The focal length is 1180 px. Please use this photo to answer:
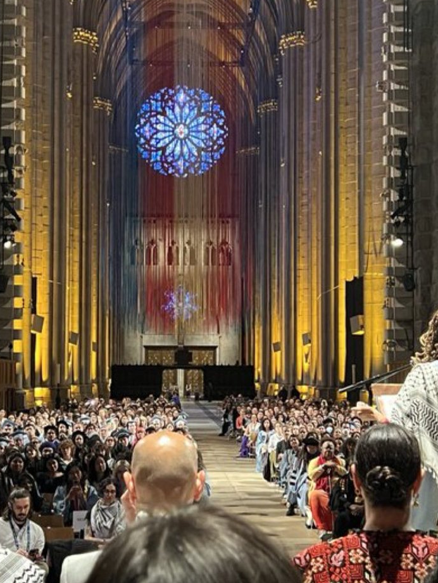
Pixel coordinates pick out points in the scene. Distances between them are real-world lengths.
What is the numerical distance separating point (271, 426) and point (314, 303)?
1724 centimetres

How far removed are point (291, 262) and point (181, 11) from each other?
21.9 m

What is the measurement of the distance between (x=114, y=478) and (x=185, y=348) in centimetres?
5708

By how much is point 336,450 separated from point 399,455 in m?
11.7

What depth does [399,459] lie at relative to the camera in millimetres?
3587

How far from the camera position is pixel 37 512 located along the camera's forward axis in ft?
40.2

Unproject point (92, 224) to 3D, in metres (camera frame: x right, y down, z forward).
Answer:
(-5.78, -3.08, 53.82)

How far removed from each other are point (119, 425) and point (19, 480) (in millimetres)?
12020

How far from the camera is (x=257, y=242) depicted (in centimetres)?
6619

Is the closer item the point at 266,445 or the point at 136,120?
the point at 266,445

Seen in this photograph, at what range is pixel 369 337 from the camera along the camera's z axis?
28.9 metres

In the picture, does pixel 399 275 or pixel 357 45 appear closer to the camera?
pixel 399 275

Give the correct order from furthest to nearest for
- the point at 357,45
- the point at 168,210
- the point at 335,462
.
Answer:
the point at 168,210, the point at 357,45, the point at 335,462

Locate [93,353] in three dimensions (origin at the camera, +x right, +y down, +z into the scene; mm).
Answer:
(-5795, 2890, 54473)

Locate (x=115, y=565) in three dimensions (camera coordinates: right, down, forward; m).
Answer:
(-0.12, 0.31, 1.31)

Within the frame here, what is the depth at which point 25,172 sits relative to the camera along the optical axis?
3061 centimetres

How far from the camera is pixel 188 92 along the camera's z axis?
6905cm

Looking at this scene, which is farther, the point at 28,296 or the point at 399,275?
the point at 28,296

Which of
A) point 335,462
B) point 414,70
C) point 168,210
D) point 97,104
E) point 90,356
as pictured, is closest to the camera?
point 335,462

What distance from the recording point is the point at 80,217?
49.8 meters

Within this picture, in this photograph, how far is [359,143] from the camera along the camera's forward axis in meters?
31.9

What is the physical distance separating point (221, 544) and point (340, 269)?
3618 centimetres

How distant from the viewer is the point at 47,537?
32.8 ft
